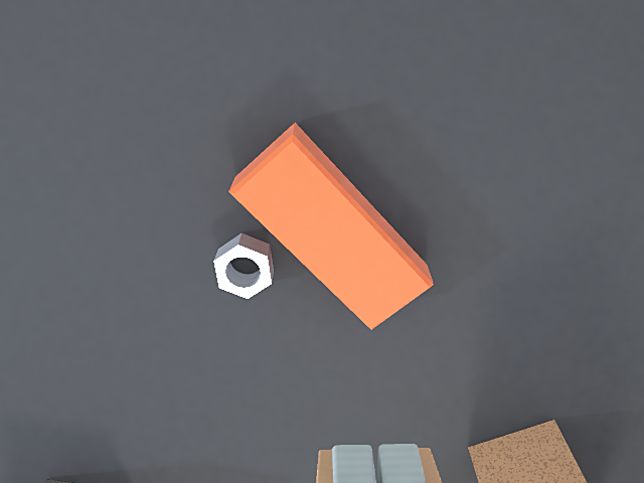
The picture puts the block near [331, 227] at a depth of 18.5 cm.
Point [295, 200] has a depth from the camera of 18.1 cm.
Between point [330, 174] and the nut near [244, 280], the object deeper in the scene is the nut near [244, 280].
The range from the camera to point [401, 420] is 24.4 cm.
In camera coordinates, point [212, 244] has a depth of 20.8 cm.
Between point [446, 481] and point [255, 82], the one more in the foreground is point [255, 82].
Relative to the camera, point [579, 64] sits at a depth of 18.0 cm.
